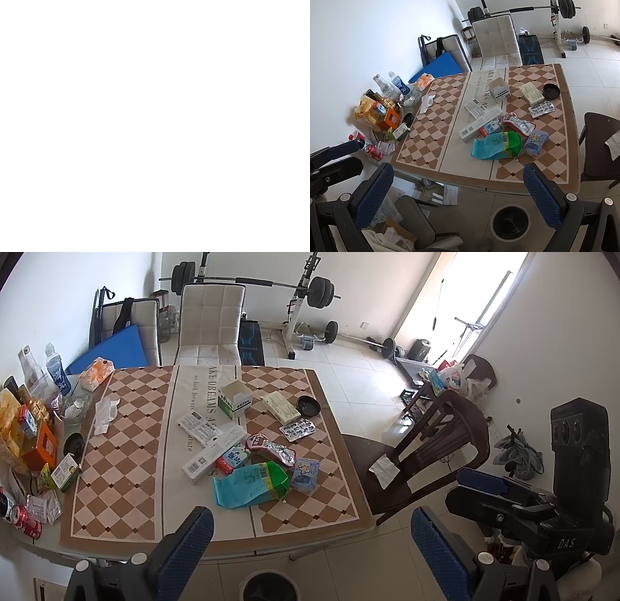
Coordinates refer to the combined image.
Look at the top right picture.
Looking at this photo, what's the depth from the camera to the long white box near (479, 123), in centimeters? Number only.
67.6
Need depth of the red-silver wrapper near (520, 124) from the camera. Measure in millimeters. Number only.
587
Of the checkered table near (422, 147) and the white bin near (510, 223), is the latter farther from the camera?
yes
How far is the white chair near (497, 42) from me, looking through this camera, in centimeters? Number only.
132.6
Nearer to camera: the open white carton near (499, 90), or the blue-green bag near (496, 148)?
blue-green bag
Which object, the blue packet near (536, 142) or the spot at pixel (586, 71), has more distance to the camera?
spot at pixel (586, 71)
